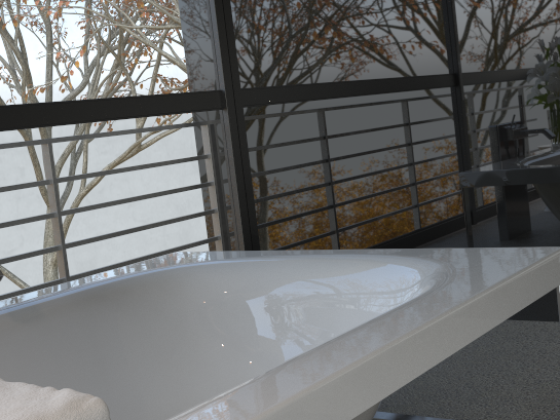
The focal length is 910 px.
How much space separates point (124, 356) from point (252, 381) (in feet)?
3.87

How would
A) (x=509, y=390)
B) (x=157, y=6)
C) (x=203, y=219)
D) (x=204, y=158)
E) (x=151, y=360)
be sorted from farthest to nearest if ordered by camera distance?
(x=157, y=6) → (x=204, y=158) → (x=203, y=219) → (x=509, y=390) → (x=151, y=360)

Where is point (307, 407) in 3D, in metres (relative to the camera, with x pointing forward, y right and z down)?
(1.37, 0.04, 0.29)

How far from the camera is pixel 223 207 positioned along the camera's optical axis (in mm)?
8499

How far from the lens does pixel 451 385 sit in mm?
2960

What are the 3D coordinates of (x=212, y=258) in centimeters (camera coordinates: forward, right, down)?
(286, -21, 15)

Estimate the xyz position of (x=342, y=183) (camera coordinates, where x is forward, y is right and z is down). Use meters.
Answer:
(4.07, 0.28, -0.12)

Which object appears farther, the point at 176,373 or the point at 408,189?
the point at 408,189

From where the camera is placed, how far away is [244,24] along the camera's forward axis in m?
4.25

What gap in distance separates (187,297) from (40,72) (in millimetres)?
2814

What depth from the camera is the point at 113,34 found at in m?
19.9

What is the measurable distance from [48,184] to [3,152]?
1.88m

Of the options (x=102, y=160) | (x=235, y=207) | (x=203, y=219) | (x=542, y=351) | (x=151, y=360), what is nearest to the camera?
(x=151, y=360)

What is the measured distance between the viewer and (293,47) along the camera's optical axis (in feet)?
13.5

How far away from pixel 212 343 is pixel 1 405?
1.67 m

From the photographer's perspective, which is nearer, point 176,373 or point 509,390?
point 176,373

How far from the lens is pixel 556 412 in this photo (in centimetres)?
262

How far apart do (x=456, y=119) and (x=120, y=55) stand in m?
14.5

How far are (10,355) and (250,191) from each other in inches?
86.9

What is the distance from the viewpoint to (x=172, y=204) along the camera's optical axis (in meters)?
5.87

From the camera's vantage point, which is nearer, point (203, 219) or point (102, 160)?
point (102, 160)

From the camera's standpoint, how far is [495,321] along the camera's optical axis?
1959 mm

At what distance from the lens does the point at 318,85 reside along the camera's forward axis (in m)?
4.07
